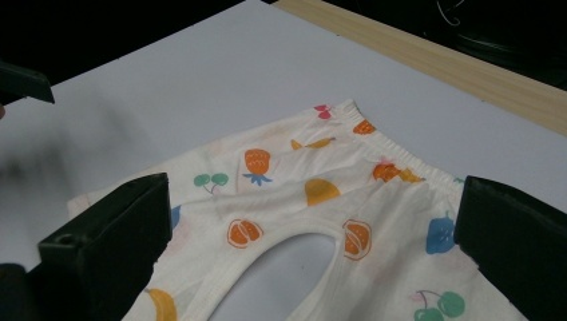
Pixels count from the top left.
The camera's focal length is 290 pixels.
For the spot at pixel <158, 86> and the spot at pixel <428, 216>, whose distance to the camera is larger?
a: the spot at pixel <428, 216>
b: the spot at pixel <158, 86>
b
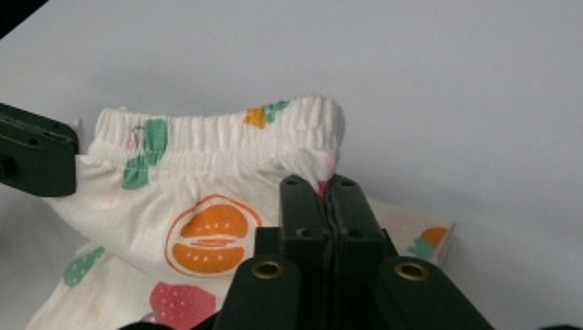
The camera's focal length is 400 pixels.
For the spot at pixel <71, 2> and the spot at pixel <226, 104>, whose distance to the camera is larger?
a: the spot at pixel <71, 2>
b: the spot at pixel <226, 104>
a
